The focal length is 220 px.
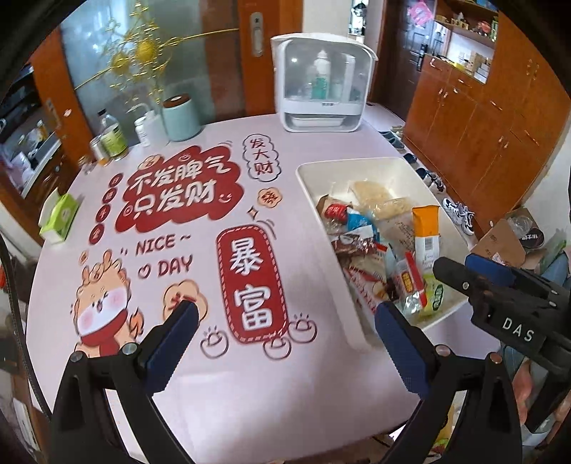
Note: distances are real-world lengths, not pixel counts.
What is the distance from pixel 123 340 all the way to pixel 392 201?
52.4 cm

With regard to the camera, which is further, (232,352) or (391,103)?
(391,103)

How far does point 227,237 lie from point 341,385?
30.6cm

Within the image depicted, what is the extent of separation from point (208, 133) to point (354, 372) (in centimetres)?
70.0

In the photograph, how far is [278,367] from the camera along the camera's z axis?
0.878ft

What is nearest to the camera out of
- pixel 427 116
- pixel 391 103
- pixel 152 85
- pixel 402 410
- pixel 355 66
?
pixel 402 410

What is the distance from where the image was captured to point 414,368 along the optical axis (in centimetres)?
6.4

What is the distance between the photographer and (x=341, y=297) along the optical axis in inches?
10.65

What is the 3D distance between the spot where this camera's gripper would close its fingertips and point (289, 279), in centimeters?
21.2

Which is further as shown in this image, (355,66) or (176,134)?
(176,134)

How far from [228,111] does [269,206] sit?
483 millimetres

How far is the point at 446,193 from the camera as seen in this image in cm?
149.1

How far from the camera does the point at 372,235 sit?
31.5 cm

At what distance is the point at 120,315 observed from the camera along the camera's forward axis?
0.962ft

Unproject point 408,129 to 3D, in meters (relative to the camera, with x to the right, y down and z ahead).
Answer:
(1.261, -1.139, 1.740)

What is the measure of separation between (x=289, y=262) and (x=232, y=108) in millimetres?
609

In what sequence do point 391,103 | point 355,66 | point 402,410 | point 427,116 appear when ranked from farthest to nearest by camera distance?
point 391,103 > point 427,116 > point 355,66 > point 402,410

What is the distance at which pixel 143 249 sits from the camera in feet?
1.204

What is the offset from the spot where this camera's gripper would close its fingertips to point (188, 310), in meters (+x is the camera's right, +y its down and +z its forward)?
(-0.047, 0.000, -0.032)

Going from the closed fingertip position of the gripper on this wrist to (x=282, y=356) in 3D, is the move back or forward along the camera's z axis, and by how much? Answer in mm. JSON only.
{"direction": "forward", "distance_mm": 146}

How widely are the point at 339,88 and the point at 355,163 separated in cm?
27.7

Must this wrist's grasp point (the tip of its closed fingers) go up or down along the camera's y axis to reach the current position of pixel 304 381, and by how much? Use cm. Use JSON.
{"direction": "down", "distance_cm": 15.6}

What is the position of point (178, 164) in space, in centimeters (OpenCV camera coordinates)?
(-28.0, -20.7, 51.0)

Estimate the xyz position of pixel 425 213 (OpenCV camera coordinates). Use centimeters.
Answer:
(20.3, -4.1, 26.6)

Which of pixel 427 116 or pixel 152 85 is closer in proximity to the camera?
pixel 152 85

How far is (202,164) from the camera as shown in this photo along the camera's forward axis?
50.4 centimetres

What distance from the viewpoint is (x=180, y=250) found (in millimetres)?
367
